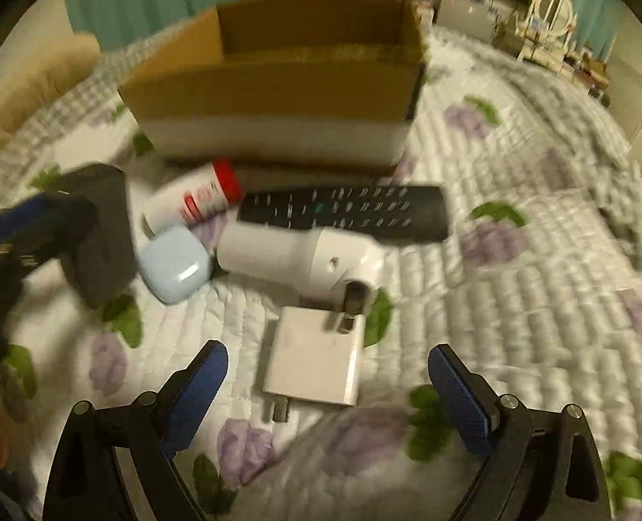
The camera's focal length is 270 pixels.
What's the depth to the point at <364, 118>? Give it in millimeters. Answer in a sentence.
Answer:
The point at <364, 118> lies at roughly 145 millimetres from the camera.
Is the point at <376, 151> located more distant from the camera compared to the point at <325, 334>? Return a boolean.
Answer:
True
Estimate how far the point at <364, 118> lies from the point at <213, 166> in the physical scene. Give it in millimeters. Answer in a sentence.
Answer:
The estimated distance from the point at <364, 118> to the point at <213, 166> is 109 millimetres.
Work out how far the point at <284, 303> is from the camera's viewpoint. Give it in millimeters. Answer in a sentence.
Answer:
Looking through the camera, the point at <284, 303> is about 162 millimetres away.
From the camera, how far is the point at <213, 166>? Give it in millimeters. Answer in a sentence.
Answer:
The range from the camera to the point at <213, 166> is 173 millimetres.
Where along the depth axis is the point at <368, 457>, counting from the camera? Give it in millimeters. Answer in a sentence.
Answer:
The estimated depth of the point at <368, 457> from the camera is 88 millimetres.
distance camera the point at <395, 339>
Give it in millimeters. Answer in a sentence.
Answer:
The camera's distance to the point at <395, 339> comes out to 150 millimetres.
